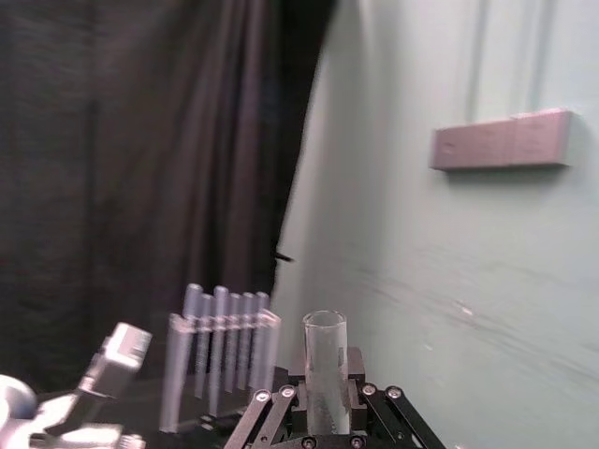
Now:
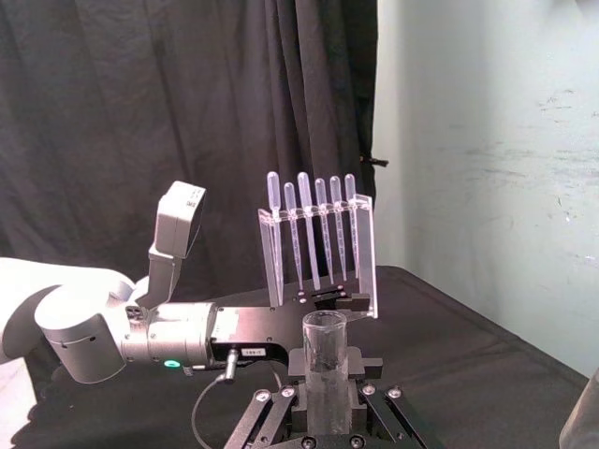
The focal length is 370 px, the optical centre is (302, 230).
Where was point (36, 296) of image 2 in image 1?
out of view
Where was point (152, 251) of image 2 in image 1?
[85, 386]
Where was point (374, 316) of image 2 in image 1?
hidden
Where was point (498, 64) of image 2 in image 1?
[392, 208]
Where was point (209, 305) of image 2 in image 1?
[117, 429]
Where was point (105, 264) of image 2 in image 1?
out of view
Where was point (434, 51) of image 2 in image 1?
[346, 179]
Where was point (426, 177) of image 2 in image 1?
[323, 280]
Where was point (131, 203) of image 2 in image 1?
out of view
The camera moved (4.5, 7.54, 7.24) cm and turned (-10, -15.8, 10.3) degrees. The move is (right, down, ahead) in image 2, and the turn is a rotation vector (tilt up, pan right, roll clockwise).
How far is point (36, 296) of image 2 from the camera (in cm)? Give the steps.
In image 1: out of view, so can't triangulate
Depth by eye ~ 32.6 cm
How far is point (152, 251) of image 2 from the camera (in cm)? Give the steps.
In image 1: (85, 386)
Lens distortion: small
Corrected for the turn = (85, 386) rotated by (10, 15.8, -10.3) degrees = (234, 325)
Disparity in x = 234 - 152 = 82 px
Pixels from centre = 234 - 302 = -68 px
Depth = (focal length * move right - pixels from centre * move ahead) / disparity = (370 * 4.5 - (-68) * 7.24) / 82 = (1665 - (-492.32)) / 82 = 2157.32 / 82 = 26.3 cm
